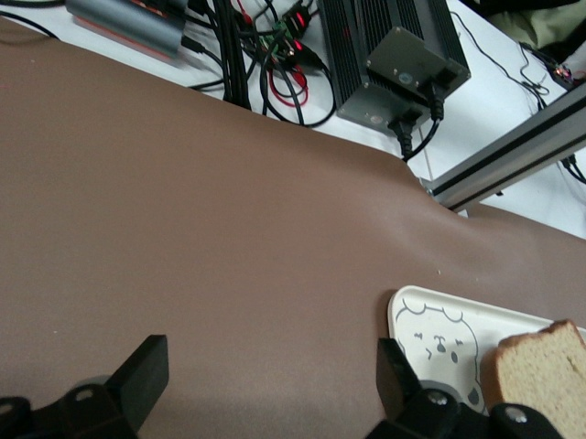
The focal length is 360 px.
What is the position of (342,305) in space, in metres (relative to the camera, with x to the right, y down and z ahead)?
(0.041, 0.072, 0.311)

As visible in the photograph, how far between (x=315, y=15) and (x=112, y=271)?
47.2 cm

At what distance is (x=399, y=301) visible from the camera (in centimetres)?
34.4

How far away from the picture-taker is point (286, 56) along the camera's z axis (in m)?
0.408

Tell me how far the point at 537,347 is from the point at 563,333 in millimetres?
46

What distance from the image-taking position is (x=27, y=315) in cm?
19.8

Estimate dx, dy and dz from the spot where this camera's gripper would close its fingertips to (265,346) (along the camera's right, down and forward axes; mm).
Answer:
(-12, 28, 96)

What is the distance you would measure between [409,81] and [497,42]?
0.750 m

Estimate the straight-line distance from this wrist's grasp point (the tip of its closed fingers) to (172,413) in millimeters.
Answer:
96

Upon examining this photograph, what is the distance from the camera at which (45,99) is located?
25.8 cm

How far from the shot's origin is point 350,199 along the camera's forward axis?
0.370 m

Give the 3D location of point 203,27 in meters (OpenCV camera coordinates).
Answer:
(-0.101, -0.215, 0.386)

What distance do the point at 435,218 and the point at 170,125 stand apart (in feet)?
1.017

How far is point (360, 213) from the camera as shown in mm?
371

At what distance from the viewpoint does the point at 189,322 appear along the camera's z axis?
24.0 cm

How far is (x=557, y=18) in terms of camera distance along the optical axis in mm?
1434

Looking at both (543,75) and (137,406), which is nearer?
(137,406)

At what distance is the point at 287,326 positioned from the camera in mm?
276

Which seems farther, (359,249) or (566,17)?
(566,17)

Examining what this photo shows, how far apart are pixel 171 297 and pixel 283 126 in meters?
0.208

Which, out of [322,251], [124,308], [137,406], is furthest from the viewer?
[322,251]

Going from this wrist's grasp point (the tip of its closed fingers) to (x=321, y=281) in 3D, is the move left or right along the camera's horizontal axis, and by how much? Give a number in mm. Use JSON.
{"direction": "right", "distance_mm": 33}

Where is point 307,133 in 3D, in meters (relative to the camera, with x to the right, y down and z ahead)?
(0.012, -0.095, 0.377)

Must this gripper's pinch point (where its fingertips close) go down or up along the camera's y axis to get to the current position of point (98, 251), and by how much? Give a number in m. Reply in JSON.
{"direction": "up", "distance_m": 0.044}

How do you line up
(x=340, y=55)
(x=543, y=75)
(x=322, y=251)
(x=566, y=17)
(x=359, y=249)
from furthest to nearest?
(x=566, y=17), (x=543, y=75), (x=340, y=55), (x=359, y=249), (x=322, y=251)

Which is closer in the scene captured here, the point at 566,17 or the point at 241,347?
the point at 241,347

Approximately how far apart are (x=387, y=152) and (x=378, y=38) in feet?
0.457
